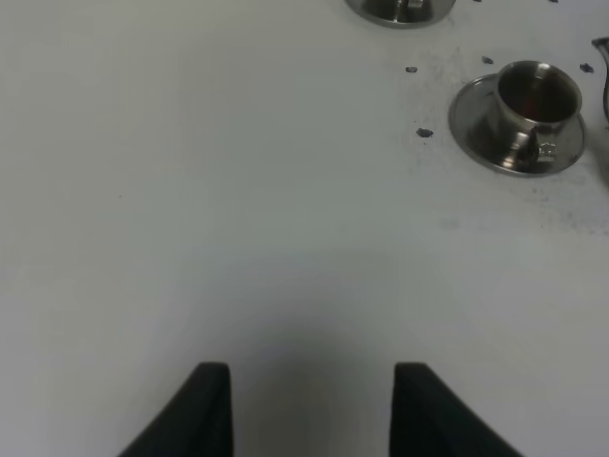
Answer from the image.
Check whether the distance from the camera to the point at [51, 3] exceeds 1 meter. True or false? false
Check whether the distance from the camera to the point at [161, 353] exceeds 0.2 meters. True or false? true
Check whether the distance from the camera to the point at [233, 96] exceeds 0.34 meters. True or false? true
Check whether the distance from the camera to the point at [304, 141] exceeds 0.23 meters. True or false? true
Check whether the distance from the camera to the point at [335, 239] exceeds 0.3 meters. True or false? true
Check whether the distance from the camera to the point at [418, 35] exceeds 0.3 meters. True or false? true
